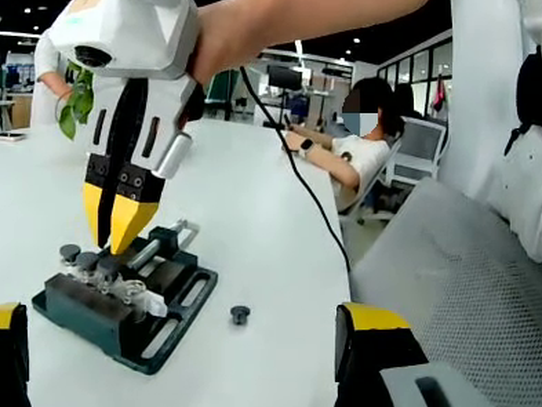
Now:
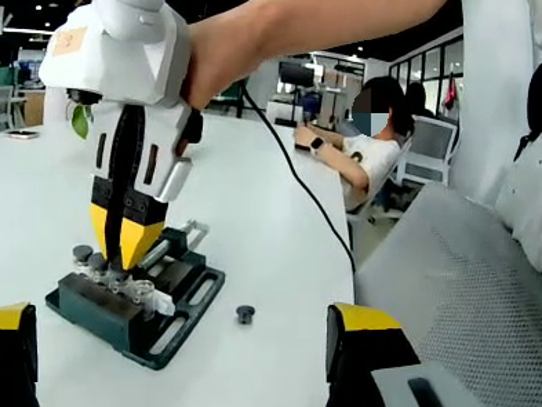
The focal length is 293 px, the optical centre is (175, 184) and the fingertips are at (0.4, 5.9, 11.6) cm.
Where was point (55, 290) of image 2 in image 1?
[42, 292]
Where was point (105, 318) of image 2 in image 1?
[94, 320]
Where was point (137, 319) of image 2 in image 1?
[127, 321]
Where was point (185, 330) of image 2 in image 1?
[178, 332]
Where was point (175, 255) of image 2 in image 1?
[166, 255]
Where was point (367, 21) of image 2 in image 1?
[360, 10]
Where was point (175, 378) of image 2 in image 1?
[169, 383]
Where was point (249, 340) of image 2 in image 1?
[244, 342]
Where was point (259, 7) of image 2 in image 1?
out of view
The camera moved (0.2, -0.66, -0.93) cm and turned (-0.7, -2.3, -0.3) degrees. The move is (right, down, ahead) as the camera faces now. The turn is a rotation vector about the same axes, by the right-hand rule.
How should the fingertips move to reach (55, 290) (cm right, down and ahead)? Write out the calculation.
In image 1: (42, 292)
Lens distortion: too large to triangulate
Depth ≈ 27.9 cm
Right of the camera ≈ -12.7 cm
Down from the camera ≈ 11.3 cm
From the fingertips = (right, down, depth) - fingertips = (-12.7, 11.3, 27.9) - (0.4, 5.9, 11.6) = (-13.1, 5.4, 16.3) cm
Would closing now pinch that exact spot? no
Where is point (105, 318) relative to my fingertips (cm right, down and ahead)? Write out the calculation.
In image 1: (94, 320)
Lens distortion: too large to triangulate
Depth ≈ 21.7 cm
Right of the camera ≈ -5.7 cm
Down from the camera ≈ 10.9 cm
From the fingertips = (right, down, depth) - fingertips = (-5.7, 10.9, 21.7) - (0.4, 5.9, 11.6) = (-6.1, 5.0, 10.1) cm
Would closing now pinch that exact spot? no
